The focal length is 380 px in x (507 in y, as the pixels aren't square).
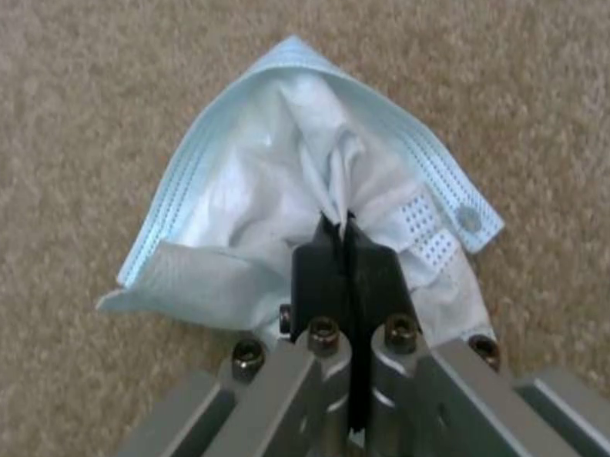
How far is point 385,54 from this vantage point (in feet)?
0.495

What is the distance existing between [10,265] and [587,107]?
222 millimetres

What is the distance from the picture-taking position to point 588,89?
0.429 ft

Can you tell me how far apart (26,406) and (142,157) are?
0.264 feet

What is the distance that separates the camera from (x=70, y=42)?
181mm

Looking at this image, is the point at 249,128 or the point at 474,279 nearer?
the point at 474,279

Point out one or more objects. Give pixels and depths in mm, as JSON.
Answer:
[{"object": "garbage", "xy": [303, 212], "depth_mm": 137}]

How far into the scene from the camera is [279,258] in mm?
131

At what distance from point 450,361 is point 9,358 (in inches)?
6.03

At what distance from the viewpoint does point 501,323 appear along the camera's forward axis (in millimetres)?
116

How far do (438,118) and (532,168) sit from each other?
34 mm

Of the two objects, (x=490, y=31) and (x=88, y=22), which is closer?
(x=490, y=31)

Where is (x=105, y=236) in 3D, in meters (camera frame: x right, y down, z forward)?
(-0.079, 0.002, 0.147)

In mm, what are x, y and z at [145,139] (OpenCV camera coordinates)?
(-67, -28, 157)

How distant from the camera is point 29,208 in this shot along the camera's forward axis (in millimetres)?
155

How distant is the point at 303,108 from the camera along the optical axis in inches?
5.58

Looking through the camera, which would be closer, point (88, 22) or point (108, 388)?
point (108, 388)

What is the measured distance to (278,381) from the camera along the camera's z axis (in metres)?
0.077
